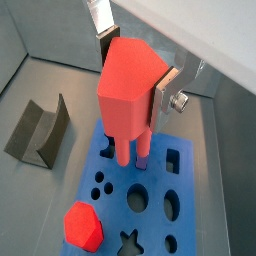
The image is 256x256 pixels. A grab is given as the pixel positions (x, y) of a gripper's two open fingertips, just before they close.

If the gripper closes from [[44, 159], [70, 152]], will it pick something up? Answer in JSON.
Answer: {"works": false, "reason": "finger_hits_object"}

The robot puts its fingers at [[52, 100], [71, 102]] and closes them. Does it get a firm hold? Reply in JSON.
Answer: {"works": false, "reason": "off_balance"}

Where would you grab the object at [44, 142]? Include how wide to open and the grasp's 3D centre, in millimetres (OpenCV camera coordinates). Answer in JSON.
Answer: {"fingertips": [[48, 126], [65, 141]], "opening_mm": 58, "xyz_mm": [-168, 11, 384]}

